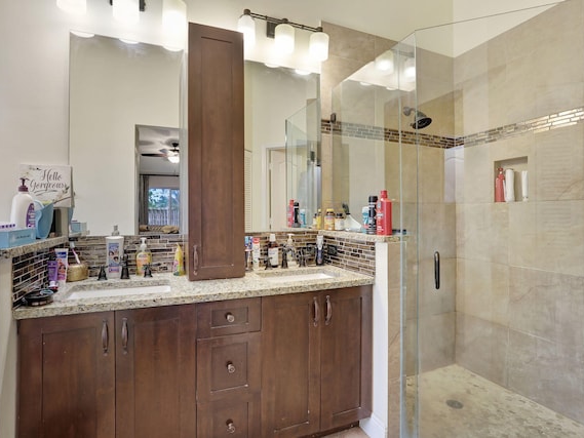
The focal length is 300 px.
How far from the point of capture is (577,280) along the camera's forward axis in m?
1.78

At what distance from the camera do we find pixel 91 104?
1705mm

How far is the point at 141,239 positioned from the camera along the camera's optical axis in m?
1.81

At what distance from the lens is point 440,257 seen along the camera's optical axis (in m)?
2.32

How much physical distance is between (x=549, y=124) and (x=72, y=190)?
113 inches

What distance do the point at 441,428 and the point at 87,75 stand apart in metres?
2.91

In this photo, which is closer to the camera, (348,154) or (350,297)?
(350,297)

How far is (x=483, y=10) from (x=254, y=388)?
324 centimetres

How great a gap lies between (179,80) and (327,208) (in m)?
1.31

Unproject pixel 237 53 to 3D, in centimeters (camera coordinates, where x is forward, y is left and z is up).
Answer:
(173, 31, 95)

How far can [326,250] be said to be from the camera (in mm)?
2192

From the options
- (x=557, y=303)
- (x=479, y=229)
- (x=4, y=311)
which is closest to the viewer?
(x=4, y=311)

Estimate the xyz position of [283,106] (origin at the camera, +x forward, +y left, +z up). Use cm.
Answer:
(218, 6, 82)

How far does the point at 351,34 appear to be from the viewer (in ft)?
7.74

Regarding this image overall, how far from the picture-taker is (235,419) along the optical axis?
57.8 inches

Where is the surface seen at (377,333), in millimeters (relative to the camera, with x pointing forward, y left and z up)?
(1738, -490, -662)

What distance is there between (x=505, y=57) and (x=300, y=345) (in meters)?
2.40

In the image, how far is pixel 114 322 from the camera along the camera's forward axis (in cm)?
128

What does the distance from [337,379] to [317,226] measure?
102cm

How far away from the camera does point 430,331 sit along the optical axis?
2.28 meters

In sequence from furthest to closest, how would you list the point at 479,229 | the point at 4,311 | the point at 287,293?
the point at 479,229 → the point at 287,293 → the point at 4,311

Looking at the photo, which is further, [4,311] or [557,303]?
[557,303]

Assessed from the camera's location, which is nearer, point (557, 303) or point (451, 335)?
point (557, 303)
